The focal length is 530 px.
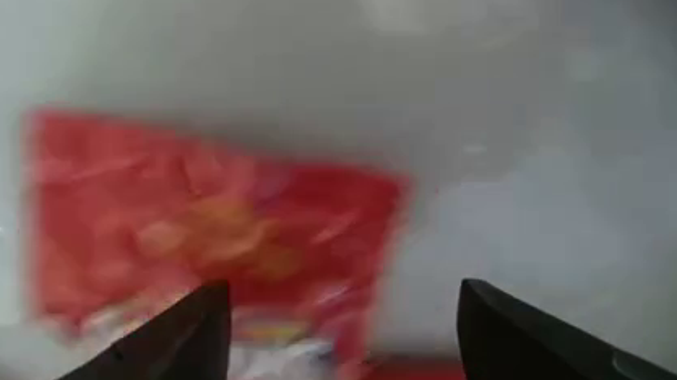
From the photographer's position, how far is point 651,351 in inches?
5.98

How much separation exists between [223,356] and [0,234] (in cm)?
7.7

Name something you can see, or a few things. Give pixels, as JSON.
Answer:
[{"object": "red candy", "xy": [218, 231]}]

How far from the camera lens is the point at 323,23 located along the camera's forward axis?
0.11 meters

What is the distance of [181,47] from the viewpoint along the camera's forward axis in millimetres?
112

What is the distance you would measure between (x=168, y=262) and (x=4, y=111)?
5.0cm

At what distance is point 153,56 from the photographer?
0.11 metres

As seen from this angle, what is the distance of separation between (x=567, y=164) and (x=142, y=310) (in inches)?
4.20

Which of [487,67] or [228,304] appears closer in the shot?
[228,304]

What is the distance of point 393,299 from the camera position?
14.0 centimetres

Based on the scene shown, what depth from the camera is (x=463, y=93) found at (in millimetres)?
120

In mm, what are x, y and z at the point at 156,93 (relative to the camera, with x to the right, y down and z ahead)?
(-41, -21, 115)

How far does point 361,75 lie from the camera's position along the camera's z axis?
0.383 ft

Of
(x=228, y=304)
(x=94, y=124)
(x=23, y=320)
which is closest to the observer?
(x=228, y=304)

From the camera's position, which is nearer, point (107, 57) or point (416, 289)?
point (107, 57)

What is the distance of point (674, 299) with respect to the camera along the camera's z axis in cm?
14.5

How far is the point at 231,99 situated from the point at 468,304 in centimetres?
6.6

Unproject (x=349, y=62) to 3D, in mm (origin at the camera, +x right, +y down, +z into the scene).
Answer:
(2, -27, 116)
